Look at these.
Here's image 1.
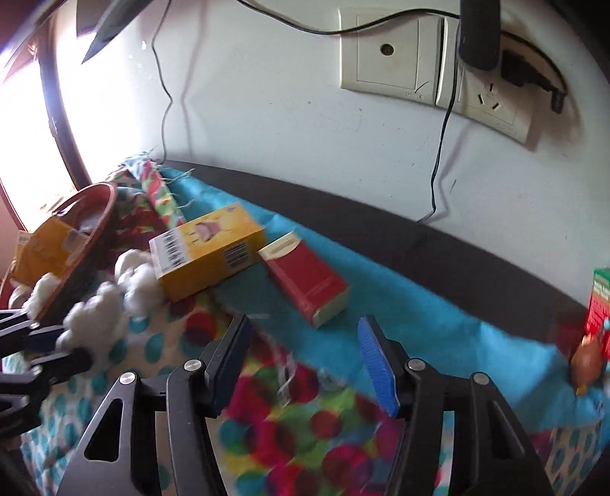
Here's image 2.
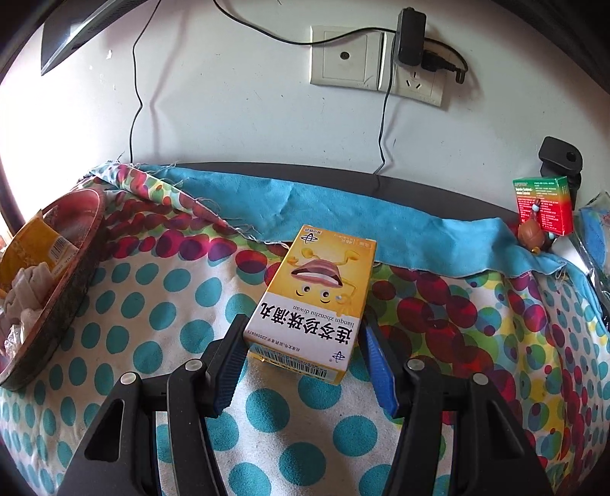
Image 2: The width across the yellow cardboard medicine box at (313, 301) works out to 4.9 centimetres.
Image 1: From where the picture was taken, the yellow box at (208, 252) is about 15.4 centimetres away.
